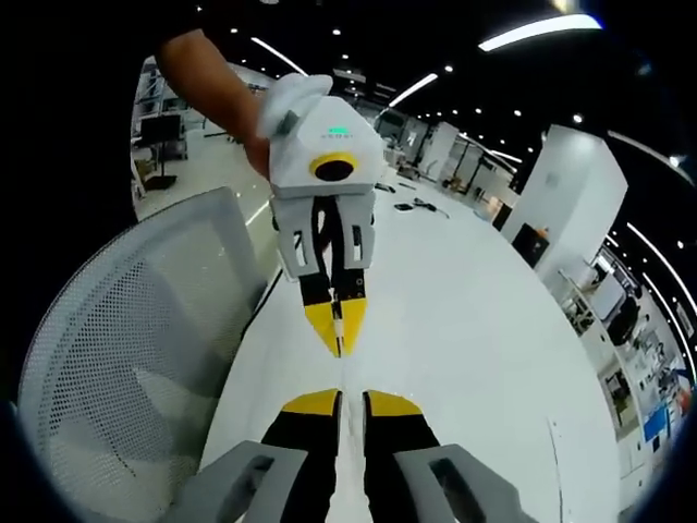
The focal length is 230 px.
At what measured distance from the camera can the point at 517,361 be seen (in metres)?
0.402

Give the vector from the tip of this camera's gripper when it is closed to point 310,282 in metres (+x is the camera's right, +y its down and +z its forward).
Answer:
(-0.042, -0.053, 0.055)

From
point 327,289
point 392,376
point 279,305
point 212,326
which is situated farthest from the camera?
point 279,305

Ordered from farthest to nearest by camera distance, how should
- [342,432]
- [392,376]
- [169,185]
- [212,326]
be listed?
[169,185]
[392,376]
[212,326]
[342,432]

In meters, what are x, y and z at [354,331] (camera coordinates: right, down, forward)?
(0.004, 0.043, 0.190)

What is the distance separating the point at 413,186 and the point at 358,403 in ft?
4.668

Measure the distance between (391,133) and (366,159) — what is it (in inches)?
261.42

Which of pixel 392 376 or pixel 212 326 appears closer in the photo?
pixel 212 326

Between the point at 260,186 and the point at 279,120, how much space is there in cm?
304.3

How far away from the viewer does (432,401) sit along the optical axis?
11.04 inches

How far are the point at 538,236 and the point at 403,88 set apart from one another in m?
4.854

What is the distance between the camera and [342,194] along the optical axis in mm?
169

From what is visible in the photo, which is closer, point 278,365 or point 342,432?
point 342,432

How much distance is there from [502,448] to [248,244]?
52.2 centimetres

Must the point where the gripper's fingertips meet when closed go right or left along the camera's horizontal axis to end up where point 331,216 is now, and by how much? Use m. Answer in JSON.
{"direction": "left", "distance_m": 0.026}

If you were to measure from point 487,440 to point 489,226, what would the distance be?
1568mm

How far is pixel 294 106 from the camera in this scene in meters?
0.112

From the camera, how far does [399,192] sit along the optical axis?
110.3 centimetres

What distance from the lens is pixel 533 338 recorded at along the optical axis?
1.637ft

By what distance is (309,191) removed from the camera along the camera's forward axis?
0.149 metres

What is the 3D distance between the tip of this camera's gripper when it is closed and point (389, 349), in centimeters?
21.6

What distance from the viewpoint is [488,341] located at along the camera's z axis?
42.0 centimetres

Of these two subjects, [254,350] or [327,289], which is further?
[254,350]

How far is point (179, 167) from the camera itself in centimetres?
252.2

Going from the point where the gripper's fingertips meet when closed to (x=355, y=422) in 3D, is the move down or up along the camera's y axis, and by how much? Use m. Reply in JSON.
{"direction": "down", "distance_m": 0.110}

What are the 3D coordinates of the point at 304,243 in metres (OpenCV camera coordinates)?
(-0.035, -0.029, 0.174)

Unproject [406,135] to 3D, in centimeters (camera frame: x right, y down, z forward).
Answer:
(157.1, -398.1, 527.1)
